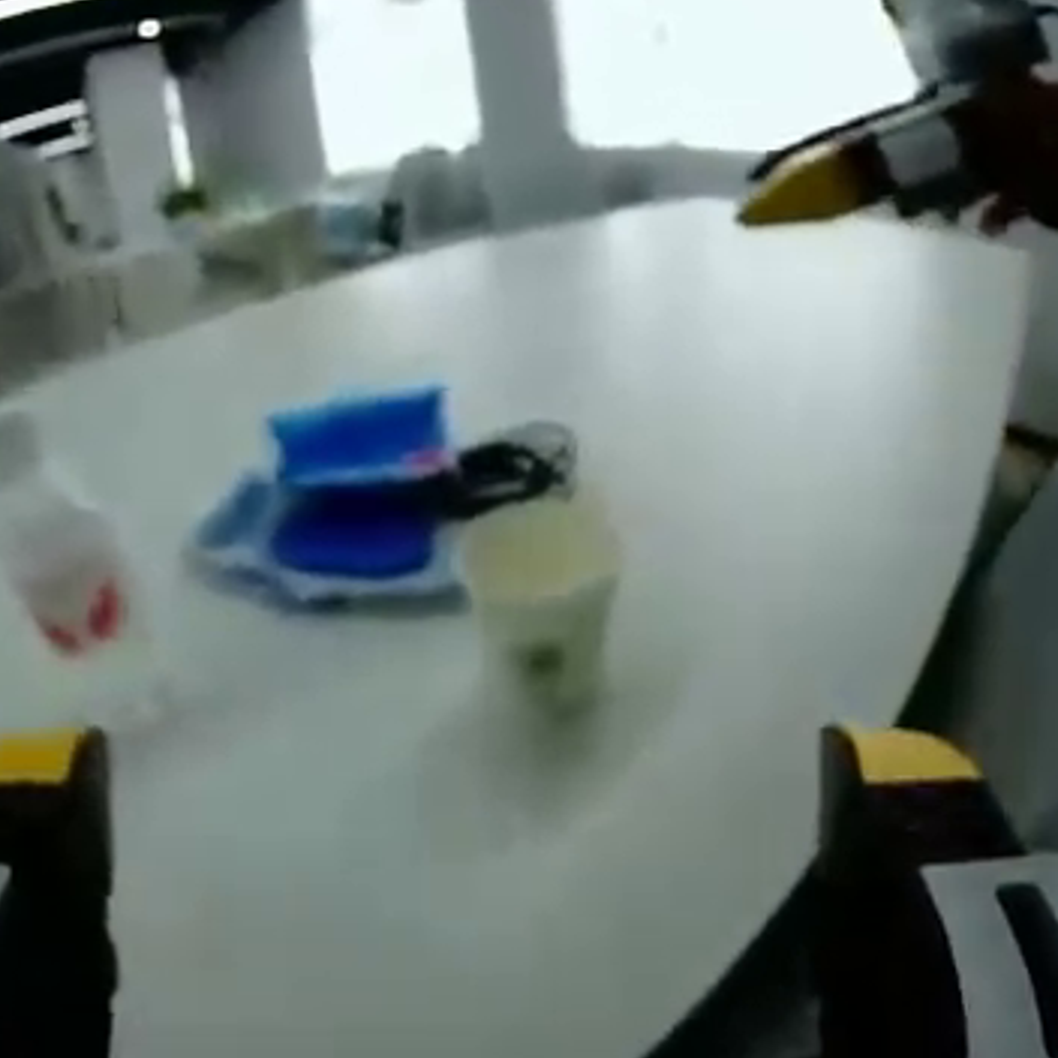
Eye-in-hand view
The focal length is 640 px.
Seen from the camera, does reaching the paper cup from its right put the hand between the white cap at 4,434 and the paper cup?
no

Counting the paper cup and the white cap at 4,434, how many lie further left in the image than the white cap at 4,434: none or one?
none

